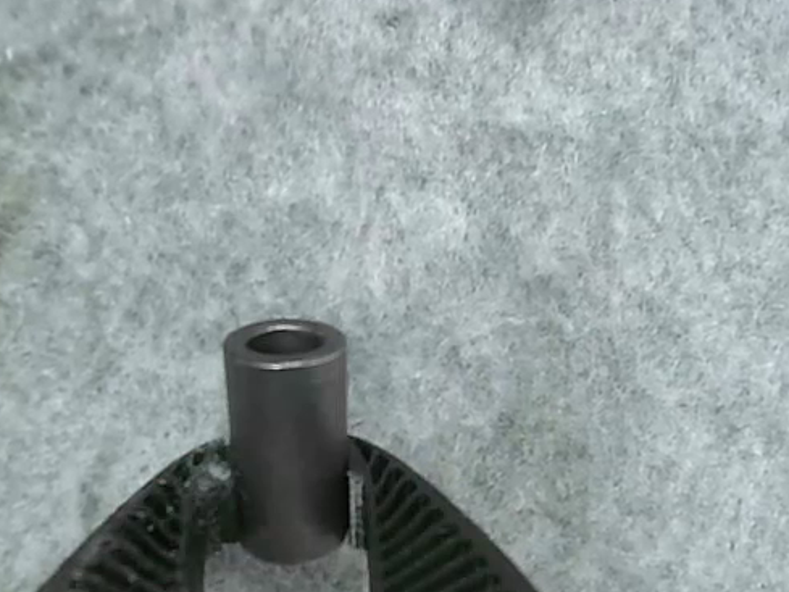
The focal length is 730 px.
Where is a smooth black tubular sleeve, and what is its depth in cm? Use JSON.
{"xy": [284, 363], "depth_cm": 10.5}
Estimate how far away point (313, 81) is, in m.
0.137
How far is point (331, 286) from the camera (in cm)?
13.8
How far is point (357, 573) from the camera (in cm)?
14.1
